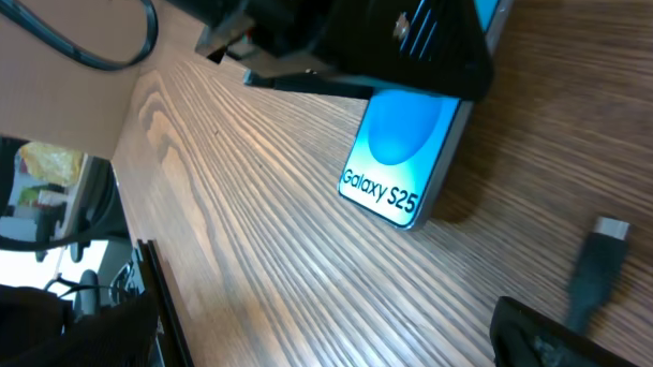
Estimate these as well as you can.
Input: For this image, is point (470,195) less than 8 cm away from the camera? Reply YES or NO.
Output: NO
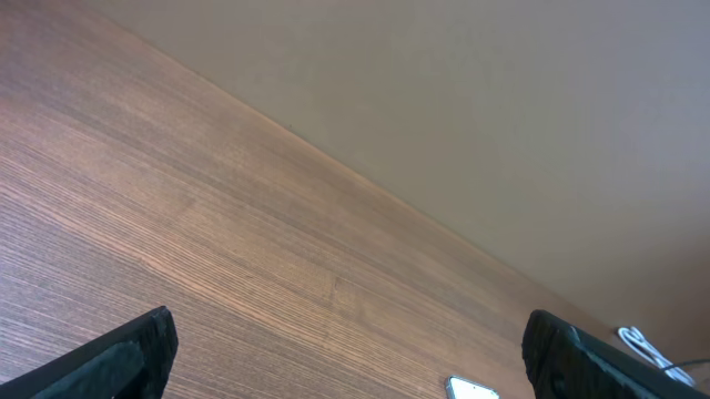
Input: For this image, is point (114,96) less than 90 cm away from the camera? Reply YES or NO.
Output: YES
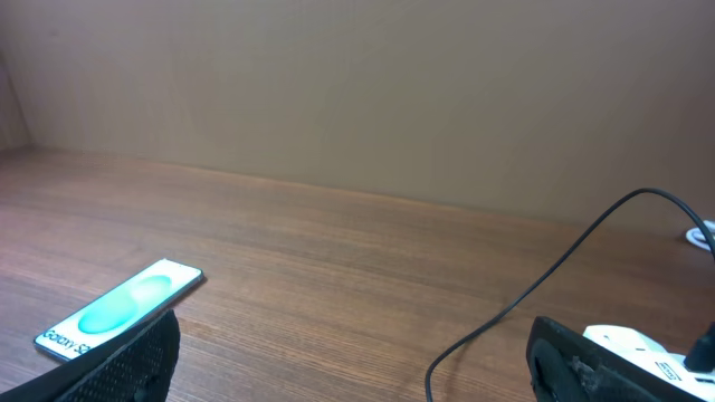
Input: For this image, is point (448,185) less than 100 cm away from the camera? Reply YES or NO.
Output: YES
